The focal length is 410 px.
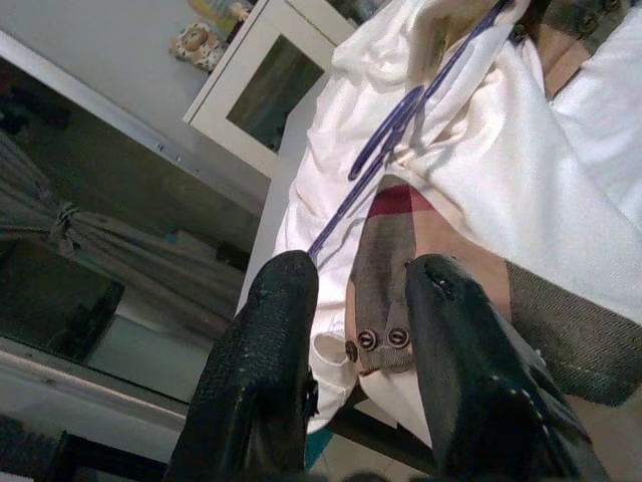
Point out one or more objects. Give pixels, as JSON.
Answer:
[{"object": "brown plaid garment", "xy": [401, 292]}]

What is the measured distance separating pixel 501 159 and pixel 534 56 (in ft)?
0.235

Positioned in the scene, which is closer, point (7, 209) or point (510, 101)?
point (510, 101)

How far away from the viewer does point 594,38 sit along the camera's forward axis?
221 millimetres

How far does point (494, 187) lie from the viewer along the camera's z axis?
0.196 meters

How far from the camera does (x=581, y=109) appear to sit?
0.193 m

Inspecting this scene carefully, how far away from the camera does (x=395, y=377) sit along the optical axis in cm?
19.5

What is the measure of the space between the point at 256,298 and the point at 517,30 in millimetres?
258

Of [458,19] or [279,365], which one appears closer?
[279,365]

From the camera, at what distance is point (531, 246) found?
0.167 meters

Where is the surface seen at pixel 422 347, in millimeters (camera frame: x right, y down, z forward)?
(19, 21, 83)

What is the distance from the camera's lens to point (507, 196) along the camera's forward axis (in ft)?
0.619

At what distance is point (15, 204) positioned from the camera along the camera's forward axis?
113.3cm

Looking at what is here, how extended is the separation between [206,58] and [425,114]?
44.39 inches

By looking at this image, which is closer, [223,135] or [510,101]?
[510,101]

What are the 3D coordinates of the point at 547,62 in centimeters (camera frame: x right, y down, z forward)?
(12.1, -10.0, 22.6)

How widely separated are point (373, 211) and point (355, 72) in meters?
0.438

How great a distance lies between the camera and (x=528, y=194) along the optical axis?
0.183 meters
